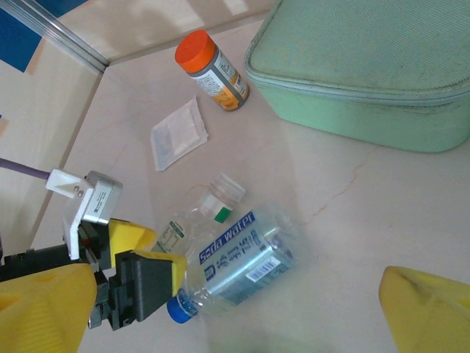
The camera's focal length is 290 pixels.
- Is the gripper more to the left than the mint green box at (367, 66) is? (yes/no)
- yes
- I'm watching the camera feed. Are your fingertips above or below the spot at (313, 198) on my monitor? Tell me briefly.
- The fingertips appear below the spot at (313, 198) in the image.
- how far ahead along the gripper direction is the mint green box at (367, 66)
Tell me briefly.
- Roughly 7.2 in.
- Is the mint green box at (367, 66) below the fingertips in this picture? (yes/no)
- No.
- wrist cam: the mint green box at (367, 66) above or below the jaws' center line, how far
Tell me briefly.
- Offset is 1.9 in up.
